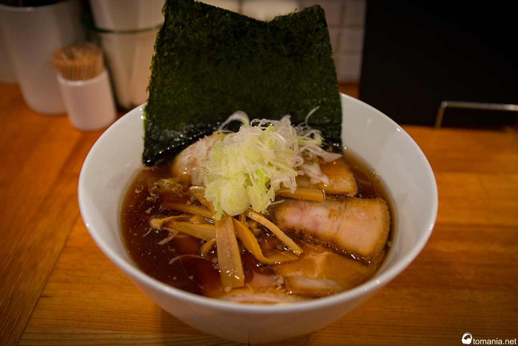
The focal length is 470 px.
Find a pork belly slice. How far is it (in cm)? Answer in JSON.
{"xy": [339, 223], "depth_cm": 30.4}
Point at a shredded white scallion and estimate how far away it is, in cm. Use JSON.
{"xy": [257, 163], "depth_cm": 30.4}
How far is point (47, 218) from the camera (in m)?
0.36
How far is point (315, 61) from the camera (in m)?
0.34
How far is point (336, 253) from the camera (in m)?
0.29
